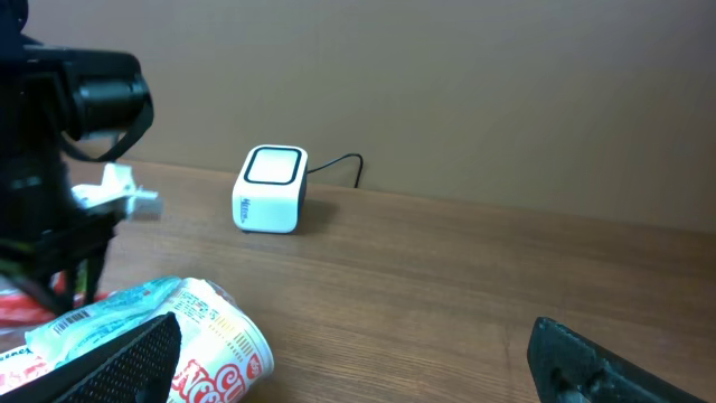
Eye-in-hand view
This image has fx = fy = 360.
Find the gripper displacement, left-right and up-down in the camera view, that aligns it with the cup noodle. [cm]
left 8.8 cm and down 10.5 cm
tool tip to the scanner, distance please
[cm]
40.5 cm
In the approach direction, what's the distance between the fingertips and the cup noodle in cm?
9.4 cm
